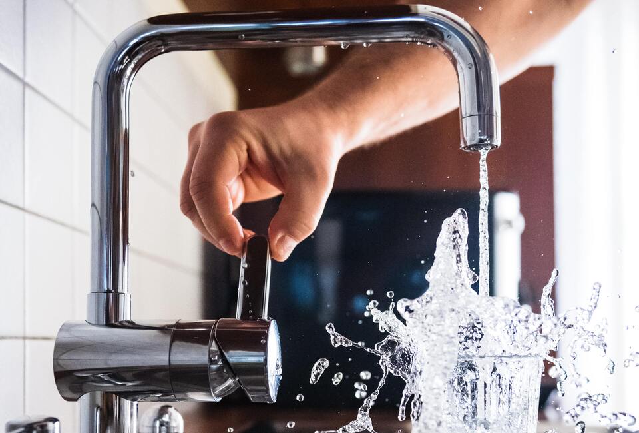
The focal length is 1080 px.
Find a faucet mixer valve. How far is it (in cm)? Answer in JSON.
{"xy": [179, 350], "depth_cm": 62.1}
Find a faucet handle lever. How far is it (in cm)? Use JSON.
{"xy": [254, 280], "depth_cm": 69.4}
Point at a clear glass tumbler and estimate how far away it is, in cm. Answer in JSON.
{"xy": [495, 394], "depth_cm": 67.6}
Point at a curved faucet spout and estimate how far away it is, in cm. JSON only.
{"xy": [254, 35], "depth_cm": 65.7}
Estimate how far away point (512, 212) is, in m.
0.856
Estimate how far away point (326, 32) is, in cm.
65.0
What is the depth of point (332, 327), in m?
0.850
